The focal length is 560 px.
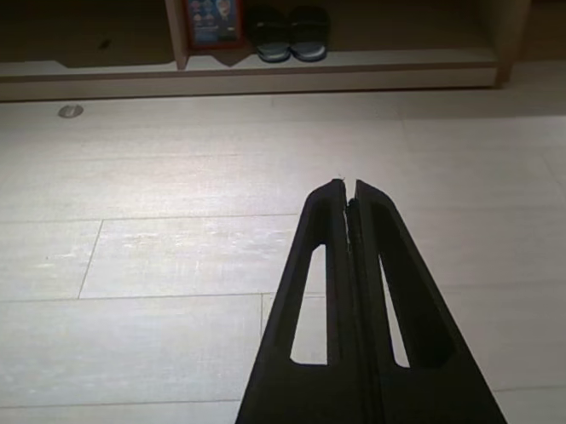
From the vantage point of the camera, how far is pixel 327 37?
4.795 feet

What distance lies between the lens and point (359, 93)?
4.671 ft

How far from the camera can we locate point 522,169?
1.19 metres

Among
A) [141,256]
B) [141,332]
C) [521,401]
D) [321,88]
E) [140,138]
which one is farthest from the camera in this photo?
[321,88]

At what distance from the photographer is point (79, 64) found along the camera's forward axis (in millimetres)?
1418

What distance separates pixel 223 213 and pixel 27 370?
444 mm

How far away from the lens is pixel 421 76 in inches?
54.89

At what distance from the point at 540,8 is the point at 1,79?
5.188 ft

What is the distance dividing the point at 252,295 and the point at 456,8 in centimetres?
110.8

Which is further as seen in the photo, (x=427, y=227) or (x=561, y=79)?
(x=561, y=79)

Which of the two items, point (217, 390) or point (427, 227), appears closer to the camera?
point (217, 390)

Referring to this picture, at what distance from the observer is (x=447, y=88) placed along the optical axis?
142.2 cm

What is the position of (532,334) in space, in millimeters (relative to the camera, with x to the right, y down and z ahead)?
(402, 197, 878)

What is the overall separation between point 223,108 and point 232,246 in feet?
1.56

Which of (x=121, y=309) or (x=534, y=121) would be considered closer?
(x=121, y=309)

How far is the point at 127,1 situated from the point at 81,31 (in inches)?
8.28

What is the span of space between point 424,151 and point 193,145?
0.52 meters

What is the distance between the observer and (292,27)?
1.46 meters

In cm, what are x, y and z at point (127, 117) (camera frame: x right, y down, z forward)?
(-37.8, -23.0, 137.4)

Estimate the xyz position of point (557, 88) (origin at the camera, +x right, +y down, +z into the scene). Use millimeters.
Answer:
(704, -317, 1408)

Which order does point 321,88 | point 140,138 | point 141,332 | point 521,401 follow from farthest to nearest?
point 321,88 > point 140,138 > point 141,332 > point 521,401

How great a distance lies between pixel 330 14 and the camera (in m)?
1.58

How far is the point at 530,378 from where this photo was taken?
0.82 meters
